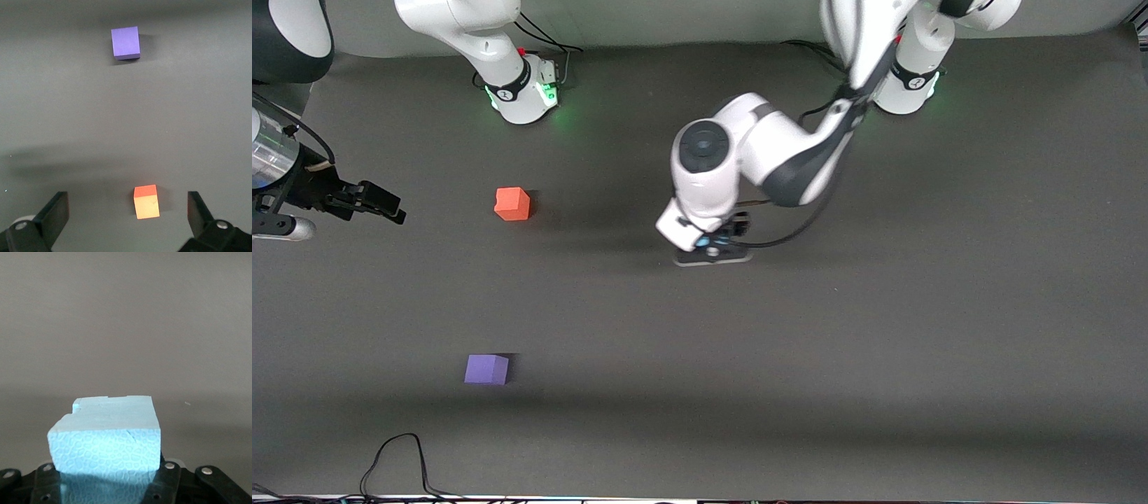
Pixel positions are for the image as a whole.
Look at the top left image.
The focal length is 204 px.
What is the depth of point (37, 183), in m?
0.595
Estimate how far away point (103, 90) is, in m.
0.545
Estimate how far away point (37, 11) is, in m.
0.518
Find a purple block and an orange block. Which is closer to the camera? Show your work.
Purple block: at (125, 42), depth ≈ 47.6 cm
Orange block: at (146, 201), depth ≈ 53.5 cm
Compare the depths: 47.6 < 53.5
Closer to the camera: purple block
